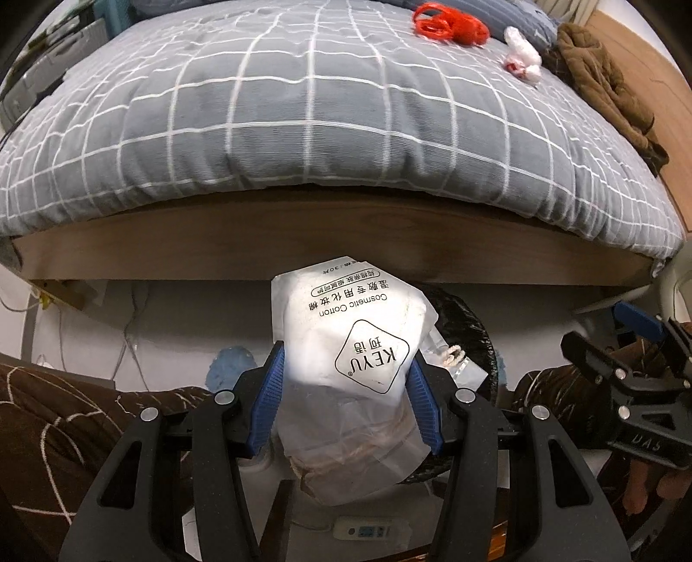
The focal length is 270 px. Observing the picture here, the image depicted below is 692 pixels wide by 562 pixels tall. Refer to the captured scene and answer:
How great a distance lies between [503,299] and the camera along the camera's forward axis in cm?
66.4

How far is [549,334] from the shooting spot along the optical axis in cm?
64.1

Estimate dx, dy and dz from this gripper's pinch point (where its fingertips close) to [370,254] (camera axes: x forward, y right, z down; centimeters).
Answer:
(16.7, 3.1, -6.8)

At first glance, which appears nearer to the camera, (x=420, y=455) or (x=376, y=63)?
(x=420, y=455)

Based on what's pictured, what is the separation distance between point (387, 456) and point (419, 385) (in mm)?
43

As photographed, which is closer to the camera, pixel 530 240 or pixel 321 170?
pixel 321 170

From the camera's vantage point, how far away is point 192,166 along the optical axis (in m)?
0.141

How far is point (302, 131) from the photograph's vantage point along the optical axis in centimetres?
13.6

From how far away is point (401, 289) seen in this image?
4.52 inches

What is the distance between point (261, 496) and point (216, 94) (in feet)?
2.265

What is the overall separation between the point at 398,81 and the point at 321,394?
0.622ft

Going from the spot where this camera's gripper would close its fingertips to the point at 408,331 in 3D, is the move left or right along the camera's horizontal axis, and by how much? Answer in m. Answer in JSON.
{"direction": "right", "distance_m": 0.027}

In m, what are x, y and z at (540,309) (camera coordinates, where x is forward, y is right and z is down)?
(0.667, 0.621, 0.079)

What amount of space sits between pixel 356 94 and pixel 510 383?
73.7 centimetres

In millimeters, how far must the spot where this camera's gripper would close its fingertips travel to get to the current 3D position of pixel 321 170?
107

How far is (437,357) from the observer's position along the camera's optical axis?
0.383 ft

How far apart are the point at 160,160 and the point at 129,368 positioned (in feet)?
2.055

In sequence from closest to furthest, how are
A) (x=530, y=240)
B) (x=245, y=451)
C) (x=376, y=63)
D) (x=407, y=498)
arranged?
1. (x=245, y=451)
2. (x=376, y=63)
3. (x=530, y=240)
4. (x=407, y=498)

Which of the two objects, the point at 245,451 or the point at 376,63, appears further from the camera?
the point at 376,63

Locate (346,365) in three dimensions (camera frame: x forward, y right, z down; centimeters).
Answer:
(10.1, 0.1, 3.2)

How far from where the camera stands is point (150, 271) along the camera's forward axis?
12.27 inches

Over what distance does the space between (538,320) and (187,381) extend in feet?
3.199

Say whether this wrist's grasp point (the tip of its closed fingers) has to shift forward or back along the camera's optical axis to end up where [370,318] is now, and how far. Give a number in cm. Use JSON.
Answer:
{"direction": "back", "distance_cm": 2.5}

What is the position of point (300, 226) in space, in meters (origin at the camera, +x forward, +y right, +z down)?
(0.240, -0.040, -0.053)

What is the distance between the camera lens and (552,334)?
641 mm

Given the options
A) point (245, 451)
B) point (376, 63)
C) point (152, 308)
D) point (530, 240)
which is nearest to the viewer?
point (245, 451)

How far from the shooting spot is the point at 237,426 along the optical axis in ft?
0.215
